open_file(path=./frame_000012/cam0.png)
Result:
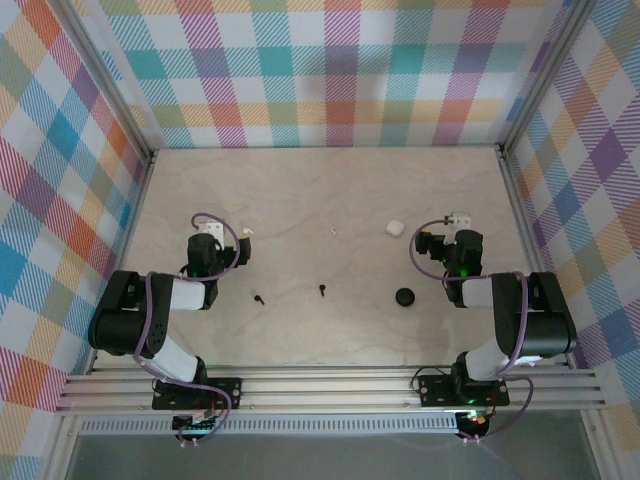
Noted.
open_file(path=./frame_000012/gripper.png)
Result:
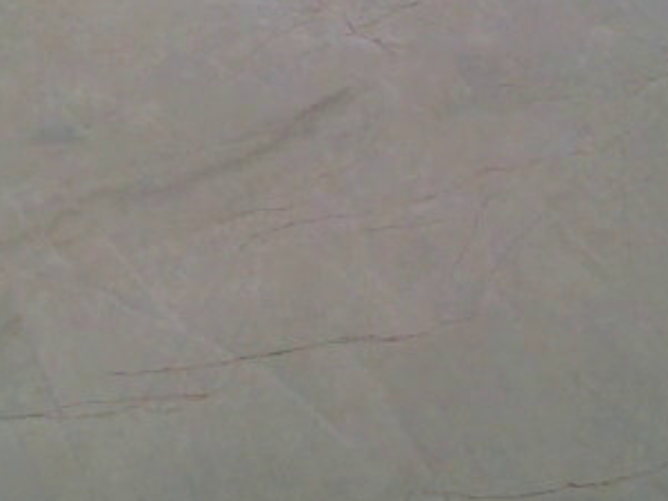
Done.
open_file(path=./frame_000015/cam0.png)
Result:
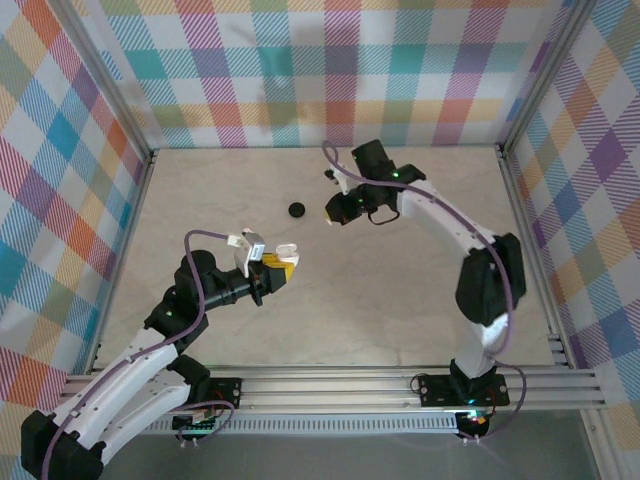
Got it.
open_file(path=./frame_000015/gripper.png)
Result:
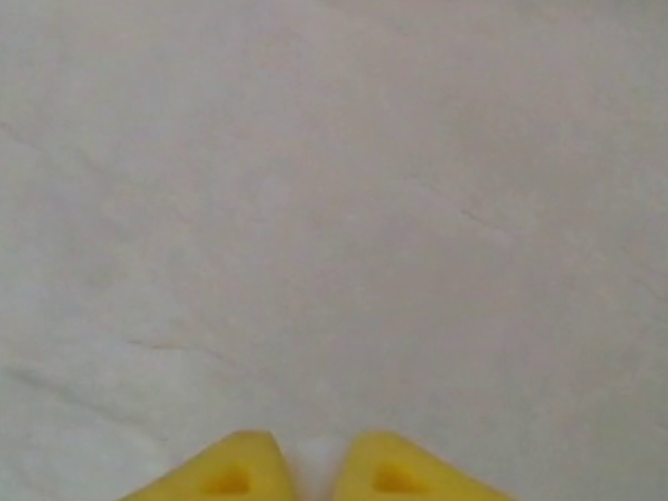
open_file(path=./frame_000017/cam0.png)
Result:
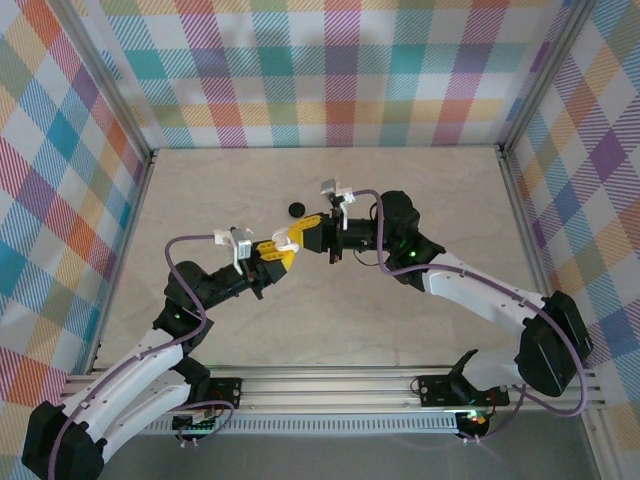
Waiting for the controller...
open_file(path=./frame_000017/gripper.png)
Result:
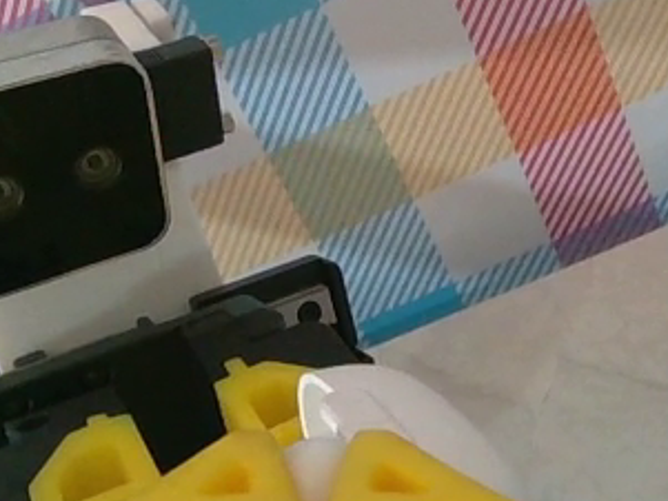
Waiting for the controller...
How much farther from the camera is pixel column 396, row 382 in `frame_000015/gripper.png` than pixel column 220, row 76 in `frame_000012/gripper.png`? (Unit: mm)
51mm.
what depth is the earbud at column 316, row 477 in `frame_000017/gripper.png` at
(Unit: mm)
About 84mm.
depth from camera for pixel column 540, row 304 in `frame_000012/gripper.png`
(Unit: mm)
About 186mm.
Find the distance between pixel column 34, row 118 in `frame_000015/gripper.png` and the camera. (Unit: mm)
About 338mm.
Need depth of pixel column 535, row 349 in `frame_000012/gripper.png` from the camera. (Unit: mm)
About 180mm.
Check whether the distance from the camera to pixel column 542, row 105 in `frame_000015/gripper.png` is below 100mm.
No.
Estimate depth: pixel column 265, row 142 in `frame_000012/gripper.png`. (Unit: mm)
About 213mm.
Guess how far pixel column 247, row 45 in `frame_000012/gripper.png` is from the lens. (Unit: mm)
About 233mm.
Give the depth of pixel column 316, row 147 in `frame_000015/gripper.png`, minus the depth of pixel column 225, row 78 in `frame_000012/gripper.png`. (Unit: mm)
67mm.
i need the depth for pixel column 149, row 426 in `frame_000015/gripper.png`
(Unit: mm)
About 308mm.
